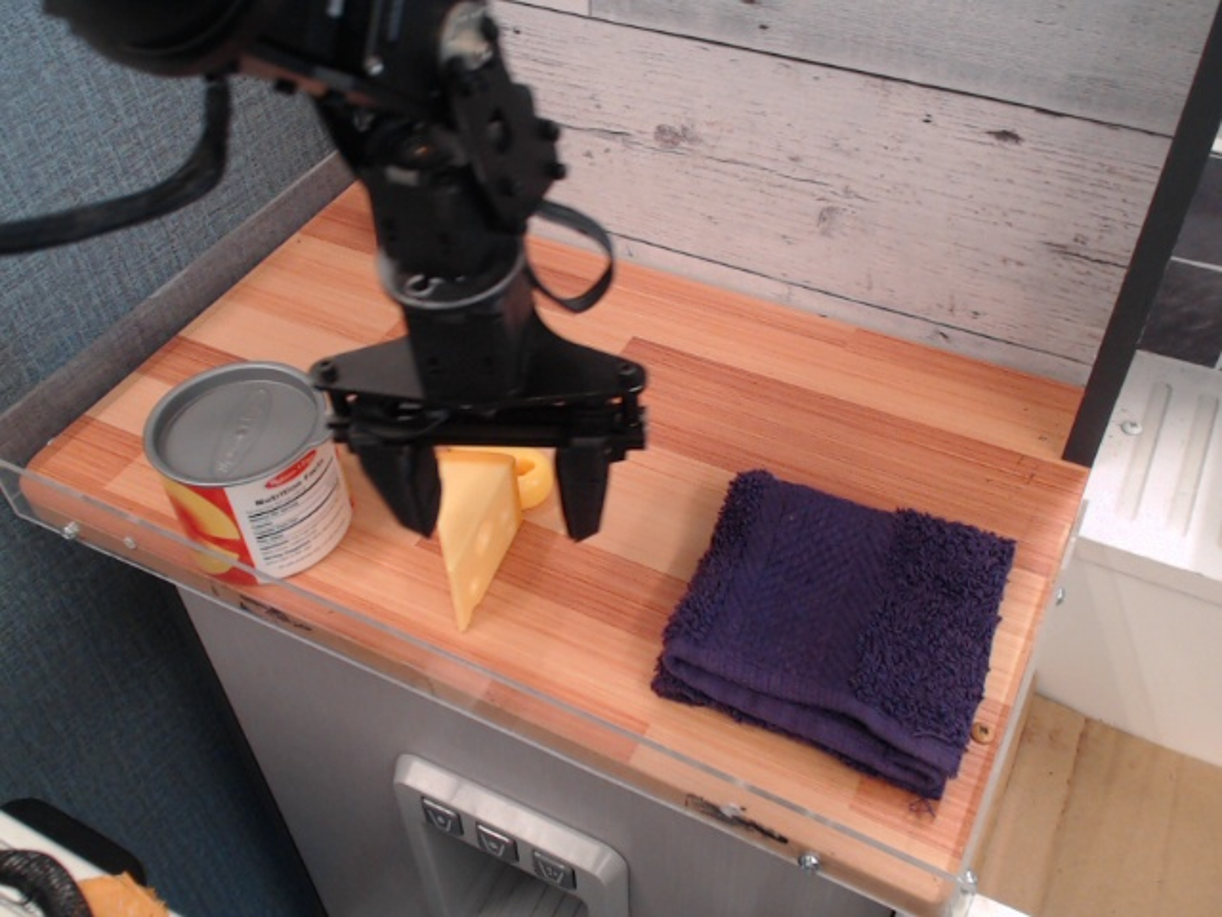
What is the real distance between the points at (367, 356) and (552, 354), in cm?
5.8
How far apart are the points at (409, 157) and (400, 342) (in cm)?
8.4
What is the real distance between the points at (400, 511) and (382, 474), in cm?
1.9
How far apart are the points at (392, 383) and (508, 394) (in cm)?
3.7
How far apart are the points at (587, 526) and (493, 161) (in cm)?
13.8
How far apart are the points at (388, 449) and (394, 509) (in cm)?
3.1
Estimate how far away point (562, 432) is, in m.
0.36
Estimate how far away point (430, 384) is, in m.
0.34
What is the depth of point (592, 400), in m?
0.35
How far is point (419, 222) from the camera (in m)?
0.30
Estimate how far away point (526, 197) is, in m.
0.30
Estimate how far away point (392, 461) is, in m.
0.36
